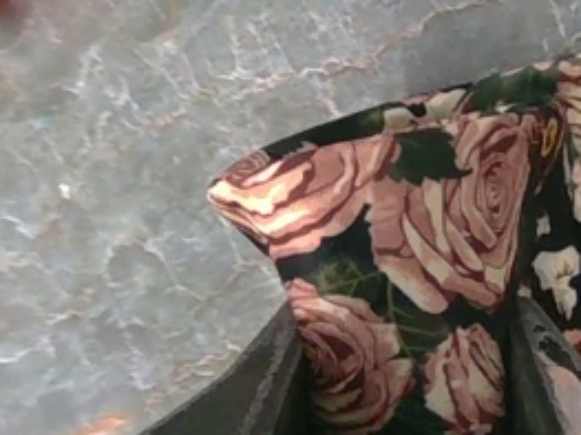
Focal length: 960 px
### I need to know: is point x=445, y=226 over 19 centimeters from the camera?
No.

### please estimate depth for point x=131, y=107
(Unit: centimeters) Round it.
24 centimeters.

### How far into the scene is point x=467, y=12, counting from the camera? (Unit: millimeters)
176 millimeters.

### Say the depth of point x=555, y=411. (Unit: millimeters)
95 millimeters.

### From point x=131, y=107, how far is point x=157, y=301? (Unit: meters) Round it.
0.05 meters.

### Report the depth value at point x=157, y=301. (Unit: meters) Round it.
0.25 meters.

